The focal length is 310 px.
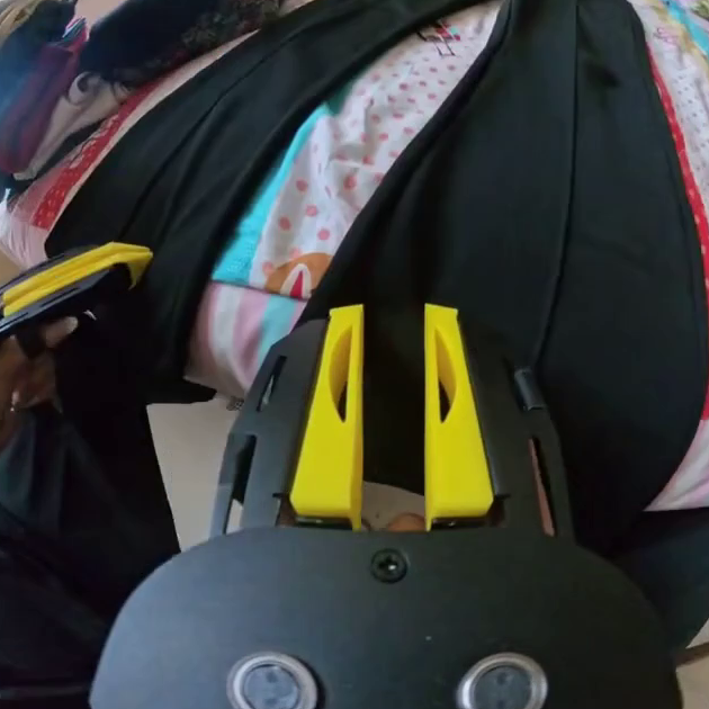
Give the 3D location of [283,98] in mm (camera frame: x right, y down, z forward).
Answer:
(-77, -244, 240)

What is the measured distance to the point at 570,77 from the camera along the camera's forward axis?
0.674ft

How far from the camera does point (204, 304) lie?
0.744 feet

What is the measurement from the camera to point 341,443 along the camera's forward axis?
2.91 inches

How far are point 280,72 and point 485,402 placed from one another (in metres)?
0.38

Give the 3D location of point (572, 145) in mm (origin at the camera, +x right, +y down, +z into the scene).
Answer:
(184, -176, 189)

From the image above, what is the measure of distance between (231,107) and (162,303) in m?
0.22

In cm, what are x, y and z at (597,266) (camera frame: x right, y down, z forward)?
(16.2, -5.6, 16.5)

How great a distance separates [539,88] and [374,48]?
7.40 inches

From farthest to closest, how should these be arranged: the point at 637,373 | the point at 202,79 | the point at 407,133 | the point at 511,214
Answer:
the point at 202,79, the point at 407,133, the point at 511,214, the point at 637,373

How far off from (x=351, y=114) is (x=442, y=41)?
22.1 centimetres

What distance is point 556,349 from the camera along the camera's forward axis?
16.2cm

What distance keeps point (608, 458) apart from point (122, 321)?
0.37 meters

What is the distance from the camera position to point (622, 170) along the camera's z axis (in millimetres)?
174

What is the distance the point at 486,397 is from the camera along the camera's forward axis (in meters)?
0.08

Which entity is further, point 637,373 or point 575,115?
point 575,115

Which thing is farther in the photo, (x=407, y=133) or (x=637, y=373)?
(x=407, y=133)

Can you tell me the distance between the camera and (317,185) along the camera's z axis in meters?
0.21

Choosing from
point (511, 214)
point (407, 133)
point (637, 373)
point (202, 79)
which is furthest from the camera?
point (202, 79)

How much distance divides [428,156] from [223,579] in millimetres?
257

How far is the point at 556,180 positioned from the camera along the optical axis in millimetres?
184

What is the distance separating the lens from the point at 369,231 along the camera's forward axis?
0.19 m
